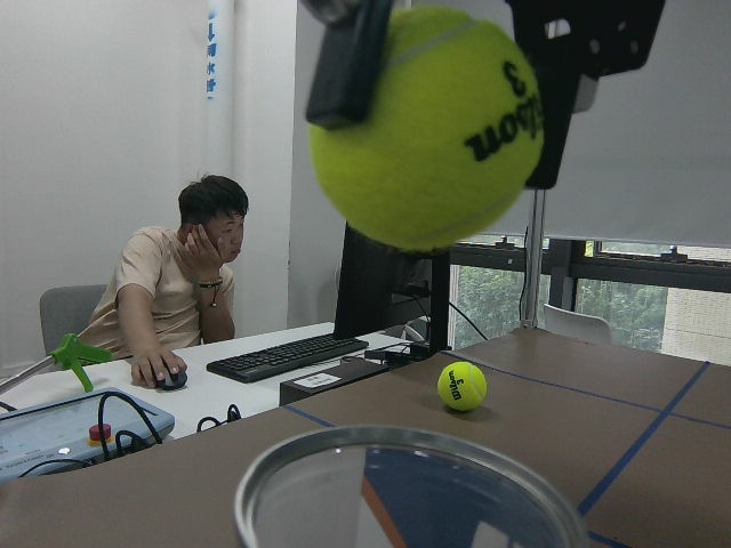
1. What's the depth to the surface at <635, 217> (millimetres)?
2247 mm.
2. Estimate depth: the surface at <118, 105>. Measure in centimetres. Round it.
It's roughly 232 cm from the lens.
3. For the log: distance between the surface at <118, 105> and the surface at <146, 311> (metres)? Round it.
I'd say 1.39 m.
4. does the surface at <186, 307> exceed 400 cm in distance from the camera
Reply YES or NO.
NO
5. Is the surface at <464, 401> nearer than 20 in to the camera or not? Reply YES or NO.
NO
